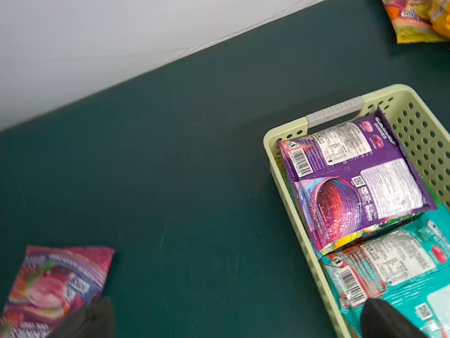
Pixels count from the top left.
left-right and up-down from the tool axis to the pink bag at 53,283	left 9.4 inches; down 7.8 inches
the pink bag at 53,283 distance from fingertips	14.1 inches
